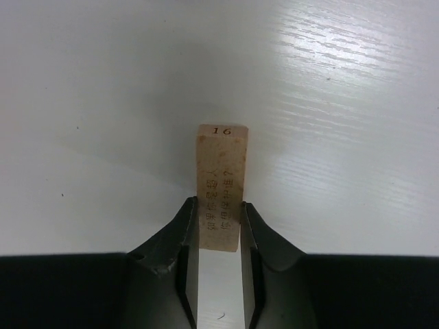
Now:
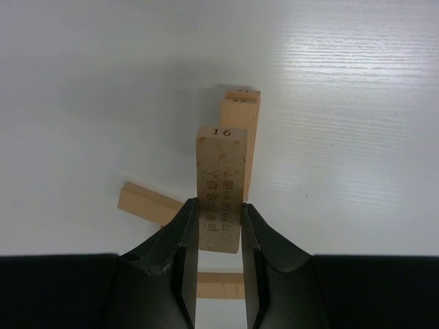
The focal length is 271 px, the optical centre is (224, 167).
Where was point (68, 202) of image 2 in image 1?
out of view
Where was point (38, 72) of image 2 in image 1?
out of view
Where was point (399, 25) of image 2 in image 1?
out of view
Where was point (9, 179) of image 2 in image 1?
out of view
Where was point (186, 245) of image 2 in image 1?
on the gripper
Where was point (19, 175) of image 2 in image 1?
out of view
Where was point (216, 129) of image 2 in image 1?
moved
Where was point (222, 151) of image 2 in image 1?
moved
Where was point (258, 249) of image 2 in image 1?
on the gripper
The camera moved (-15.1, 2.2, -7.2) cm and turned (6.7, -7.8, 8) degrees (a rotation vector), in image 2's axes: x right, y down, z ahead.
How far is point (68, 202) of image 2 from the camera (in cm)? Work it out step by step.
Match in image 1: out of view, so can't triangulate
Estimated depth ≈ 28.4 cm
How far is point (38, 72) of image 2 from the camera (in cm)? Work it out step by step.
Match in image 1: out of view, so can't triangulate
Estimated depth ≈ 22.9 cm
